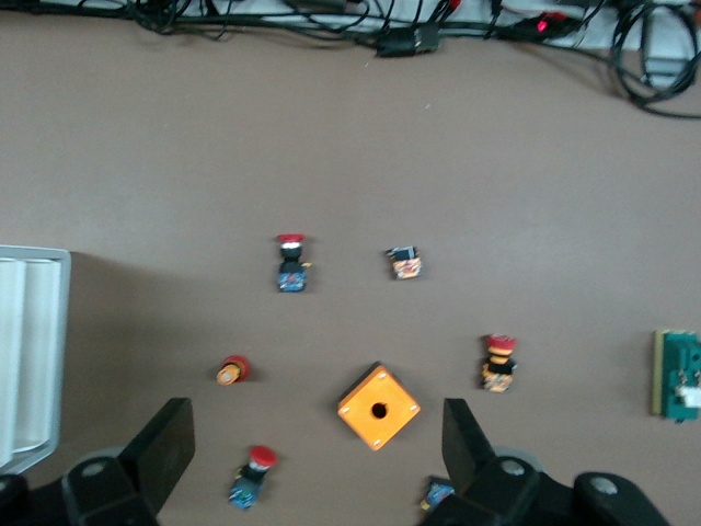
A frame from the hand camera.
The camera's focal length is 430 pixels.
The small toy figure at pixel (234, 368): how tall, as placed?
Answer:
Its top is 45 millimetres up.
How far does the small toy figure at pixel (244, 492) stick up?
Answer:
Its top is 27 millimetres up.
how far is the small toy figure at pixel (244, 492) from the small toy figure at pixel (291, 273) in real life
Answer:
The distance is about 305 millimetres.
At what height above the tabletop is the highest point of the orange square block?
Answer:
It reaches 63 millimetres.
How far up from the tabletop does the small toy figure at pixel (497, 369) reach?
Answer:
Its top is 30 millimetres up.
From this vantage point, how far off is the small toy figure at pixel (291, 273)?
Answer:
Close to 571 millimetres.
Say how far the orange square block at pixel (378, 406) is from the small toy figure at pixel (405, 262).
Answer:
Just about 191 millimetres.
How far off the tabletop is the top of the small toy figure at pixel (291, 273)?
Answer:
Its top is 30 millimetres up.
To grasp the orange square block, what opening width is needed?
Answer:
Just about 82 millimetres.
